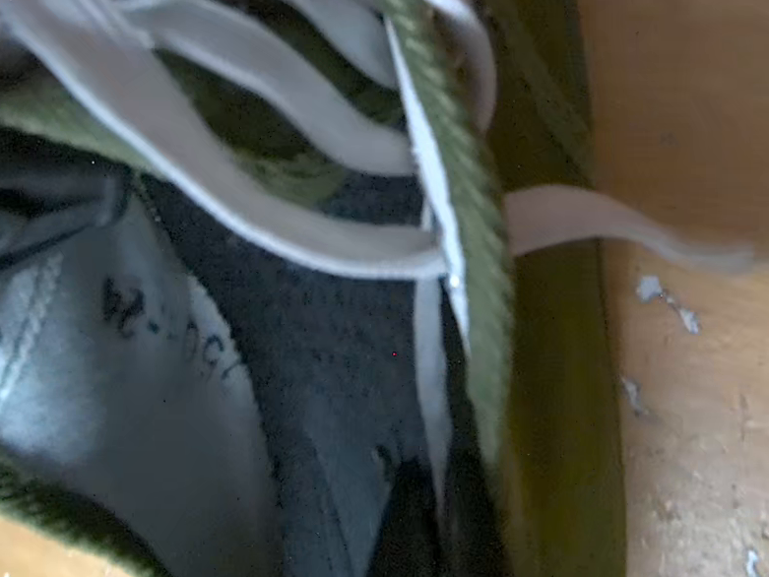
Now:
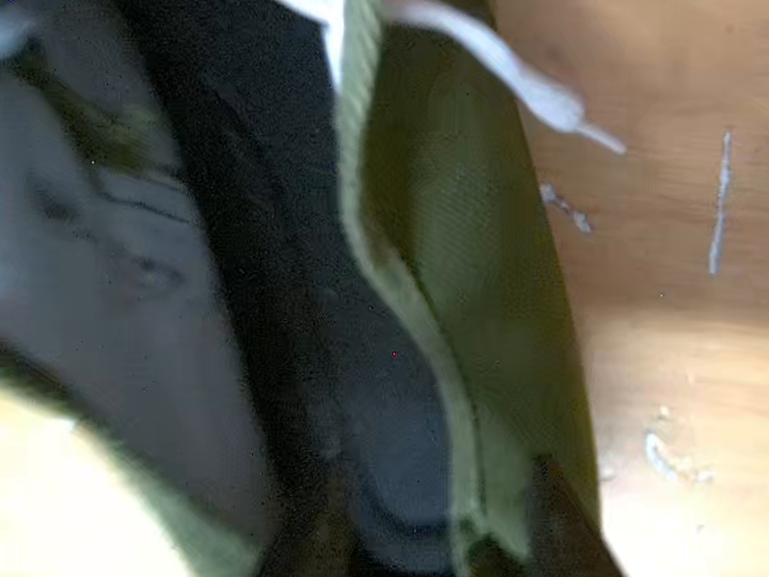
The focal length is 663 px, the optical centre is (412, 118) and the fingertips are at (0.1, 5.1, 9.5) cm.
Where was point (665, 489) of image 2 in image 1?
out of view
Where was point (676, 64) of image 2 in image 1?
out of view
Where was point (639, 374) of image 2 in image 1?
[742, 487]
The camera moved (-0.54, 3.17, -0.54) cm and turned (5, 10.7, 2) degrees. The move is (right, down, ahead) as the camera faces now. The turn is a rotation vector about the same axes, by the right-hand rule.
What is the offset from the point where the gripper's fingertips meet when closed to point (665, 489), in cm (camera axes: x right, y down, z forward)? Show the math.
Same point in image 1: out of view, so can't triangulate
Depth by eye: about 15.6 cm
Right of the camera: about 5.9 cm
Down from the camera: about 8.2 cm
From the fingertips = (right, down, depth) - fingertips = (5.9, 8.2, 15.6) - (0.1, 5.1, 9.5) = (5.8, 3.1, 6.1) cm
Between the fingers? no
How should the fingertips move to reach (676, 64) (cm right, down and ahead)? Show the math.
Same point in image 1: out of view, so can't triangulate
Depth by eye: about 16.0 cm
Right of the camera = (x - centre x) * depth / focal length = (676 - 412) * 16.0 / 663 = 6.4 cm
Down from the camera = (y - centre y) * depth / focal length = (64 - 118) * 16.0 / 663 = -1.3 cm
From the fingertips = (right, down, depth) - fingertips = (6.4, -1.3, 16.0) - (0.1, 5.1, 9.5) = (6.3, -6.4, 6.5) cm
Between the fingers? no
